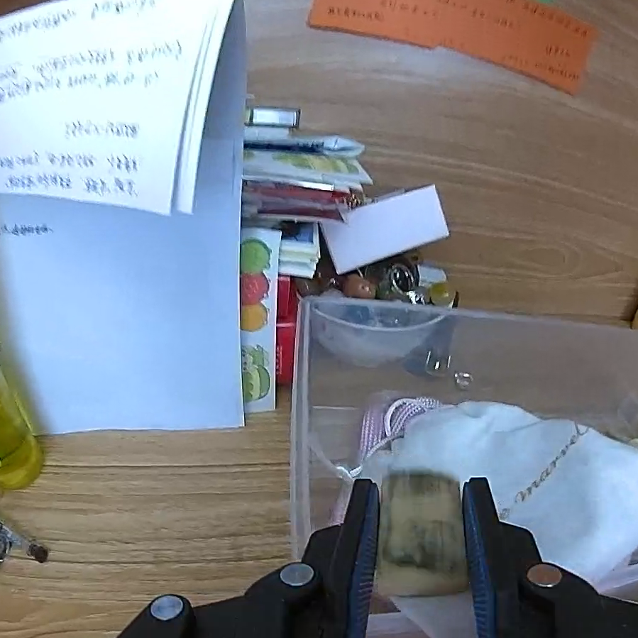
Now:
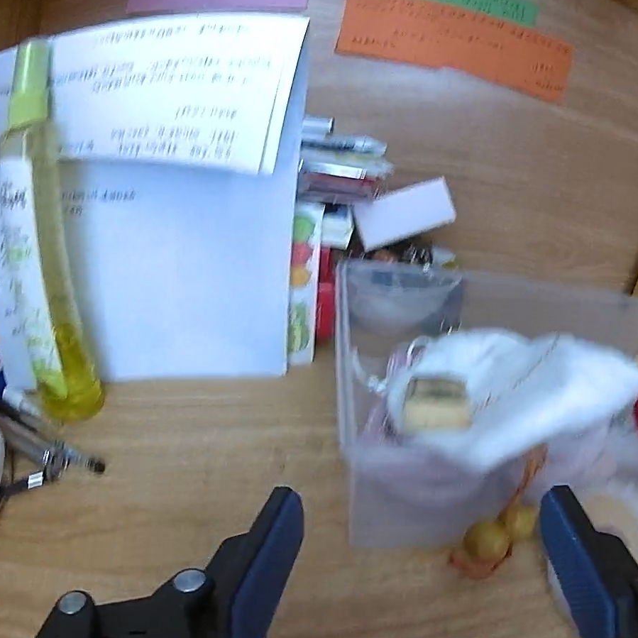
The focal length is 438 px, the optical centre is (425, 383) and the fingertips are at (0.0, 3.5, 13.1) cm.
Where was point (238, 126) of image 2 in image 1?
[142, 148]
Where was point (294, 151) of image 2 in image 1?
[232, 168]
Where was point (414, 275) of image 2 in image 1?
[395, 308]
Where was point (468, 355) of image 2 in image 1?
[460, 435]
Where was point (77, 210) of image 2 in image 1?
out of view
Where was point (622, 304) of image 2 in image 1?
[634, 340]
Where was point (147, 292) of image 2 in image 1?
[75, 339]
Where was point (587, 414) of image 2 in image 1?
[615, 545]
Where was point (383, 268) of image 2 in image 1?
[357, 303]
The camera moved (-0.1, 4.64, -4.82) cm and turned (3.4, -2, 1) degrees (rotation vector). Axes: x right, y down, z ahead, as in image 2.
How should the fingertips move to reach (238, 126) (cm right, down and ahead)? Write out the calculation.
Same point in image 1: (142, 148)
Lens distortion: too large to triangulate
Depth ≈ 14.6 cm
Right of the camera ≈ -7.7 cm
Down from the camera ≈ -10.6 cm
From the fingertips = (right, down, depth) - fingertips = (-7.7, -10.6, 14.6) - (0.0, 3.5, 13.1) = (-7.7, -14.1, 1.5) cm
Between the fingers? no
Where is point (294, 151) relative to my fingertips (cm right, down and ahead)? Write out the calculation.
Same point in image 1: (232, 168)
Lens distortion: too large to triangulate
Depth ≈ 19.6 cm
Right of the camera ≈ -6.7 cm
Down from the camera ≈ -12.0 cm
From the fingertips = (right, down, depth) - fingertips = (-6.7, -12.0, 19.6) - (0.0, 3.5, 13.1) = (-6.7, -15.5, 6.5) cm
Between the fingers? no
